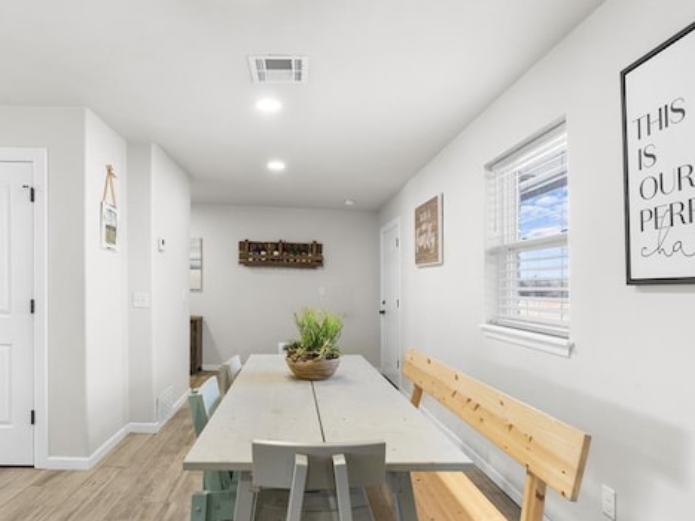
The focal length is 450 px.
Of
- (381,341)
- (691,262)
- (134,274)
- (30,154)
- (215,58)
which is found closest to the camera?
(691,262)

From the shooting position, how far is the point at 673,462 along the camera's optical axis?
1.56 m

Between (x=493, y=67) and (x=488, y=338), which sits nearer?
(x=493, y=67)

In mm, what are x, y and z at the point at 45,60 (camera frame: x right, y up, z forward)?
(-1547, 1021, 2170)

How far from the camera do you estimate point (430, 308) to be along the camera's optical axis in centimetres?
409

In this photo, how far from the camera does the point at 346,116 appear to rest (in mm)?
3009

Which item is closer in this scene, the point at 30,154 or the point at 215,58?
the point at 215,58

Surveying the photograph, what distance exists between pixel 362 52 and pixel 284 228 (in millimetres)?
4457

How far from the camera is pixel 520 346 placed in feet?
8.20

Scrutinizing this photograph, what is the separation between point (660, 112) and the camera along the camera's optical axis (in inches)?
63.6

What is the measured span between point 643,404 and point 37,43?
9.78 feet

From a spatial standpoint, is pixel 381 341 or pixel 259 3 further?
pixel 381 341

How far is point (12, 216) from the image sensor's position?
9.12 ft

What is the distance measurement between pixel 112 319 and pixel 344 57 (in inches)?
97.0

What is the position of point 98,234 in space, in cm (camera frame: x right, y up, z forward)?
(-176, 18, 300)

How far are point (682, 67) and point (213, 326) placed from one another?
580 cm

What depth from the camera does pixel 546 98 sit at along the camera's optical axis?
90.6 inches

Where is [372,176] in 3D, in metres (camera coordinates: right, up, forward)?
(0.24, 0.87, 4.69)

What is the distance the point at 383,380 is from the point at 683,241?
1.38m

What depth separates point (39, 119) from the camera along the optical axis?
110 inches

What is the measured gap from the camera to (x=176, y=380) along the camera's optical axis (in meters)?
4.11

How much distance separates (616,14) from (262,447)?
79.8 inches

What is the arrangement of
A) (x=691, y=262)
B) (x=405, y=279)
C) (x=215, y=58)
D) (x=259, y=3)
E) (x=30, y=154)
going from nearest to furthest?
(x=691, y=262) → (x=259, y=3) → (x=215, y=58) → (x=30, y=154) → (x=405, y=279)
